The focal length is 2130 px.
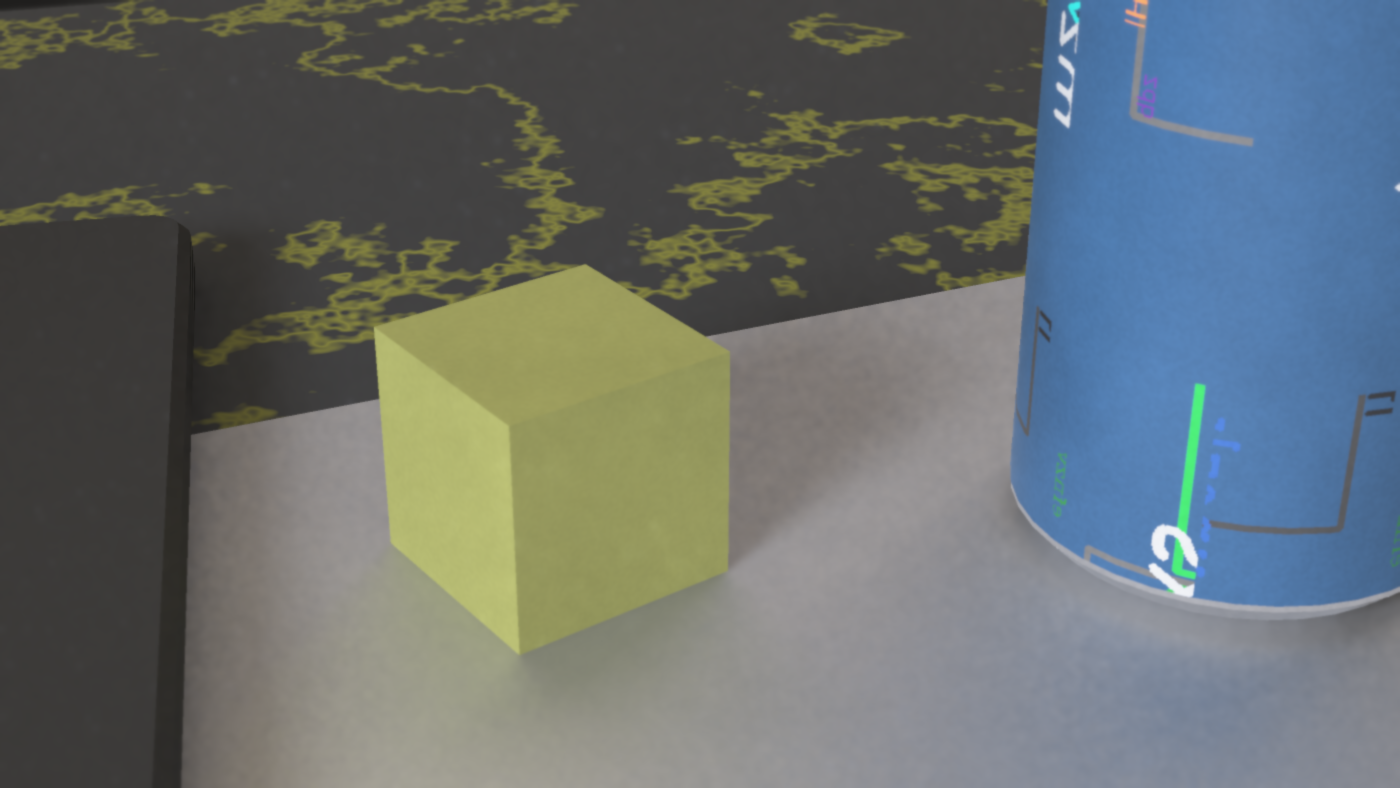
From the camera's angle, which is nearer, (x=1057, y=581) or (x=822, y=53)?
(x=1057, y=581)

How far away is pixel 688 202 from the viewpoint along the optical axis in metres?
0.431

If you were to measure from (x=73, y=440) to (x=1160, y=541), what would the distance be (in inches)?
6.29

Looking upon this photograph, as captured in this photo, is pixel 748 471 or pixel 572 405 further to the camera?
pixel 748 471

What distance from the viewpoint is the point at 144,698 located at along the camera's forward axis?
26.1 centimetres

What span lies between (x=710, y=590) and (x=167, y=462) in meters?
0.082

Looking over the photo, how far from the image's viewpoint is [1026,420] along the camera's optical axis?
0.310 metres

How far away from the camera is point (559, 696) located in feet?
0.925

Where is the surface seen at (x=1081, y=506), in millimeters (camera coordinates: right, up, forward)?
(54, -16, 300)

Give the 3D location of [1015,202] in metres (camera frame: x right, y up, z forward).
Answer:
(0.064, 0.039, 0.431)

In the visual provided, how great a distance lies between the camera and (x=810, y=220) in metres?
0.423

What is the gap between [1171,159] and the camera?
10.59 inches

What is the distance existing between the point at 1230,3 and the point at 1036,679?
0.303 feet

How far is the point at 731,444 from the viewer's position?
1.122 ft

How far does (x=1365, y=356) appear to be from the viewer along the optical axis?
27.4 cm

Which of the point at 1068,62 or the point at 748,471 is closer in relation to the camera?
the point at 1068,62

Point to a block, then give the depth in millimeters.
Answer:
(555, 452), 280 millimeters

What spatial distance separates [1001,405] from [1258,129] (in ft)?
0.329
